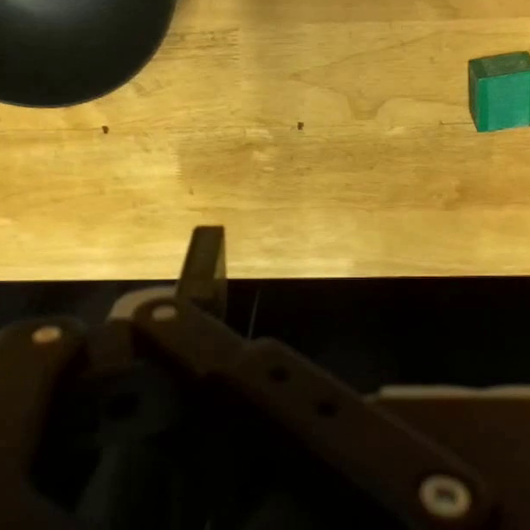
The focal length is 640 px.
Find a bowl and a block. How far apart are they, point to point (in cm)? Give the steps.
Bowl: pixel (28, 18), depth: about 39.8 cm
Block: pixel (505, 93), depth: about 38.8 cm
Difference in the image plane: about 29.9 cm
Depth difference = 39.8 - 38.8 = 1.0 cm
Straight-line distance = sqrt(difference in the image plane^2 + depth difference^2) = sqrt(29.9^2 + 1.0^2) = 29.9 cm
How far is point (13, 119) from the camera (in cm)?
45.2
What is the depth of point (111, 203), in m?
0.492
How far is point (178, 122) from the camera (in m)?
0.448
